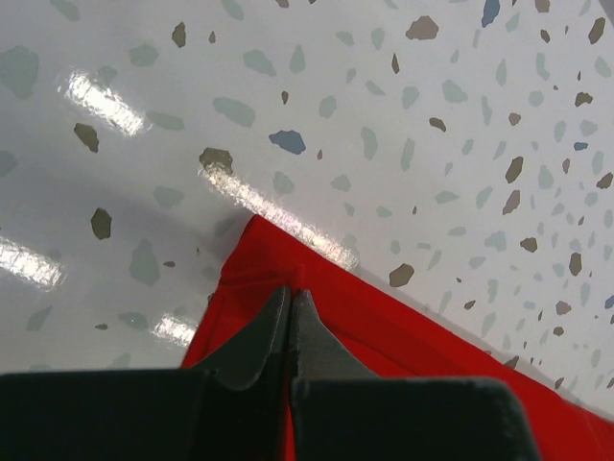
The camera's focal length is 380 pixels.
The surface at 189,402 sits 3.3 cm from the camera.
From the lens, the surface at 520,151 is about 25.8 cm away.
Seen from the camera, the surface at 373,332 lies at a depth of 22.4 cm.
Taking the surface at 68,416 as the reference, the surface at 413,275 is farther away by 21.0 cm.
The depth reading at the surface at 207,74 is 17.3 cm.
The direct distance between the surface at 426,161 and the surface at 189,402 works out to 21.9 cm.
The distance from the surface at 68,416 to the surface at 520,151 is 28.9 cm.
